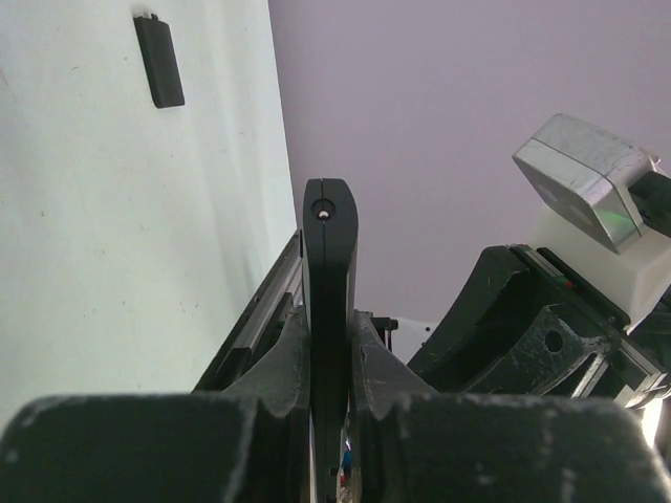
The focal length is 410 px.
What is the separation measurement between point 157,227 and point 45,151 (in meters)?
0.097

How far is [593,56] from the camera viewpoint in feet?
2.033

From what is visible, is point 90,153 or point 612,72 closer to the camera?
point 90,153

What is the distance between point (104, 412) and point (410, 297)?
0.799 m

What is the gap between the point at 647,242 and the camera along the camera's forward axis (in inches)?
5.54

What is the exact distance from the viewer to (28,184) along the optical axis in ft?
0.560

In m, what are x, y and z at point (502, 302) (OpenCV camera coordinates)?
(0.072, 0.021, 0.180)

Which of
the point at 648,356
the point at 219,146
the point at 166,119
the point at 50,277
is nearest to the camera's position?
the point at 648,356

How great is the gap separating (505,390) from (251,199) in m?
0.366

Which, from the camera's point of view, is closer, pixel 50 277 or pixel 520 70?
pixel 50 277

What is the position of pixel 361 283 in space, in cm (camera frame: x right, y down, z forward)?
(4.4, 5.6, 81.4)

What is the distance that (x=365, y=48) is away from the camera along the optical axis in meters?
0.648

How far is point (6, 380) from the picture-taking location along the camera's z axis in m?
0.156

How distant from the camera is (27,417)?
3.7 cm

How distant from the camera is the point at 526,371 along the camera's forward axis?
0.541ft

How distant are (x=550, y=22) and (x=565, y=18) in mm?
21

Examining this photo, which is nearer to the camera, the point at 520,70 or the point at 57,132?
the point at 57,132

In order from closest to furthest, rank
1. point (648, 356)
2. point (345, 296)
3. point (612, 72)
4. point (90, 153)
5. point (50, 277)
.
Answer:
point (345, 296) → point (648, 356) → point (50, 277) → point (90, 153) → point (612, 72)

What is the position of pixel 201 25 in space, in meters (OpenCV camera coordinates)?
(-0.120, -0.201, 0.355)

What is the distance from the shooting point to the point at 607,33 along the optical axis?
60.6 cm

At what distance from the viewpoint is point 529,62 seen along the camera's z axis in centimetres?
63.2

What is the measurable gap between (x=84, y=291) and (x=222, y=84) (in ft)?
0.891

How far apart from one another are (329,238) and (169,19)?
29.5cm
